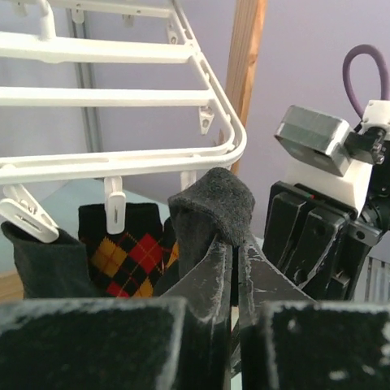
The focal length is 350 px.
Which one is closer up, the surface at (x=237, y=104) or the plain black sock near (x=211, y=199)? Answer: The plain black sock near (x=211, y=199).
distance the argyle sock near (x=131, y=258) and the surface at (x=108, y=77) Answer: 63.8 cm.
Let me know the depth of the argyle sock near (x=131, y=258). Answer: 35.7 cm.
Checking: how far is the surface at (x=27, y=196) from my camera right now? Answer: 29.3 cm.
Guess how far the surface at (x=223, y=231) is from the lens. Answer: 12.6 cm.
